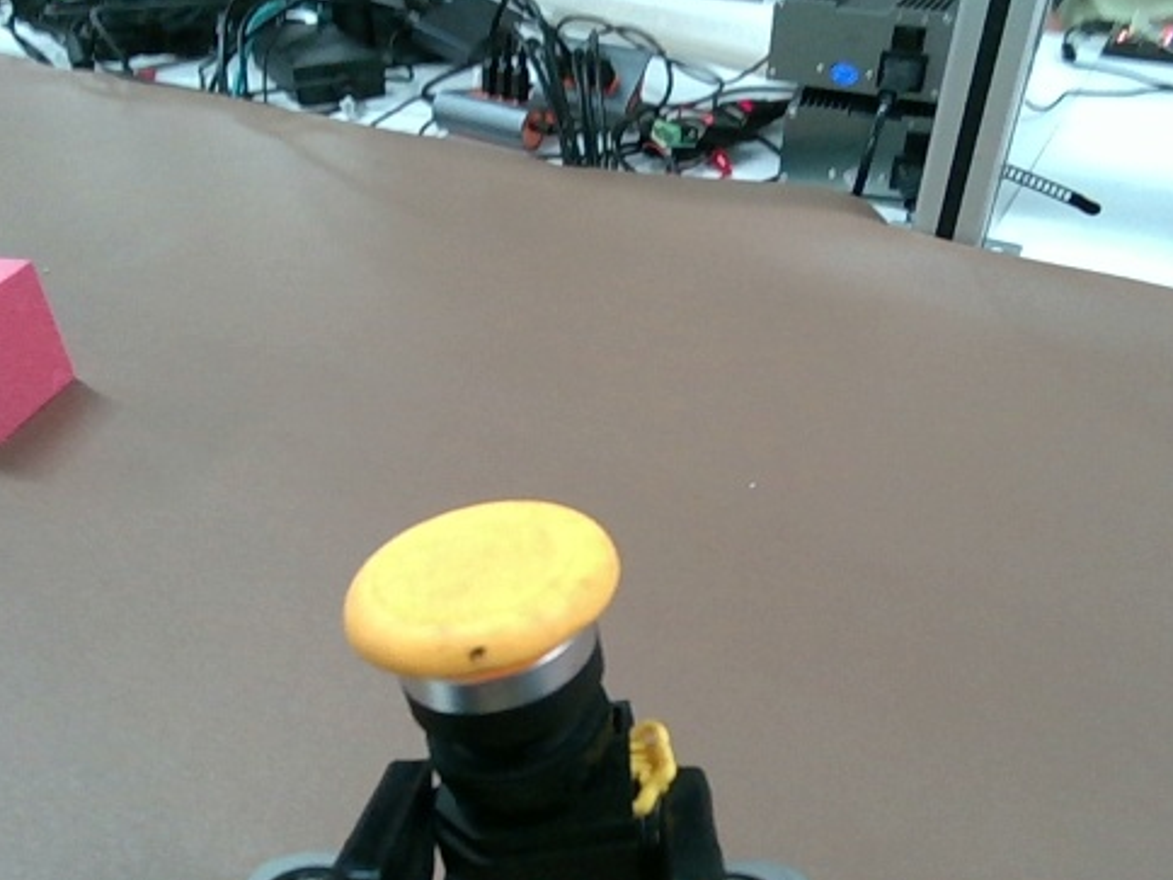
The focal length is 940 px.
Q: need width of the orange cap at (481, 590)
Give it in meters.
A: 0.038
Q: what is distance of the orange cap at (481, 590) to the camera
Give it in meters.
A: 0.126
